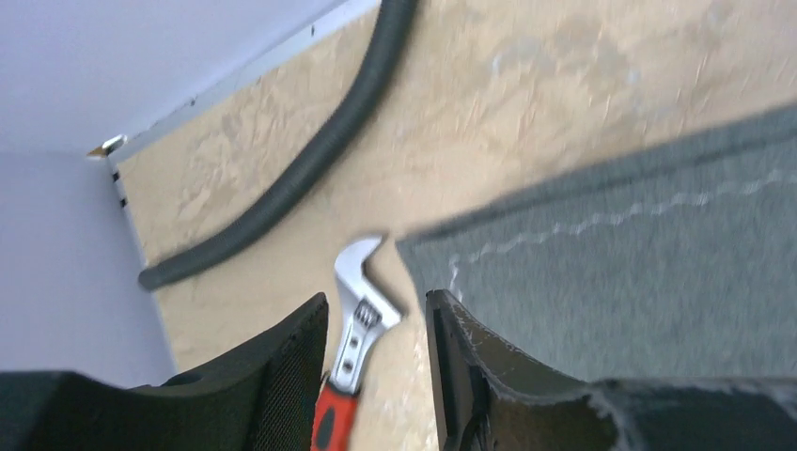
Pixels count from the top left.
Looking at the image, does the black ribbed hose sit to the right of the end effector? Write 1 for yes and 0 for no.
0
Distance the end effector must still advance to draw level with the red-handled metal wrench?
approx. 72 mm
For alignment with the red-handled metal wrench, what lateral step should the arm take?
left 16 mm
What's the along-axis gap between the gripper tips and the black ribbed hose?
approx. 132 mm
